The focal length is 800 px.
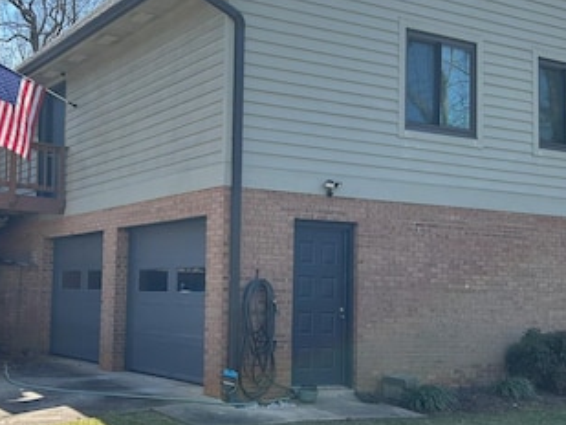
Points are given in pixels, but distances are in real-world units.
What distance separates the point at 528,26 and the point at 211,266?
255 inches

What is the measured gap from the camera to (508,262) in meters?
12.3

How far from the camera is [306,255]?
10436 mm

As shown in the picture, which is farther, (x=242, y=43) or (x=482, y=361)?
(x=482, y=361)

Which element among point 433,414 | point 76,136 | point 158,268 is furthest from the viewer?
point 76,136

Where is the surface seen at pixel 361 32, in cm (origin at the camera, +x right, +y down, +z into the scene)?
(104, -241, 1096)

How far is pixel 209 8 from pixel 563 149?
6171mm

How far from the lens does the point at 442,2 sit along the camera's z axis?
11.8 metres

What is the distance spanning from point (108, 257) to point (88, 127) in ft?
8.05

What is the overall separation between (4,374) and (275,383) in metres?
4.46

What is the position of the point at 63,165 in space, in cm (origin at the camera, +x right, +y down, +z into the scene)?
(-394, -84, 1418)

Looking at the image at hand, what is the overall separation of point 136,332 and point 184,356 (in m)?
1.41

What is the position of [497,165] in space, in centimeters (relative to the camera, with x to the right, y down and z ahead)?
(313, -68, 1218)

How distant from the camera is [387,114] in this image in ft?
36.2

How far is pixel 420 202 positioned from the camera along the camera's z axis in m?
11.3

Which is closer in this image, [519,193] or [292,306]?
[292,306]

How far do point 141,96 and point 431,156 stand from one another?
14.0 feet

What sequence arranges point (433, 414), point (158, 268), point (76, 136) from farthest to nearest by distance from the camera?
point (76, 136) → point (158, 268) → point (433, 414)

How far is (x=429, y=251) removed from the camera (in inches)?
449

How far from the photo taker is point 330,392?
1023 cm

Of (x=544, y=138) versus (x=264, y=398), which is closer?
(x=264, y=398)

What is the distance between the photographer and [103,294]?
41.2ft

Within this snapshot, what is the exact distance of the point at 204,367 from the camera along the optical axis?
10.1 m
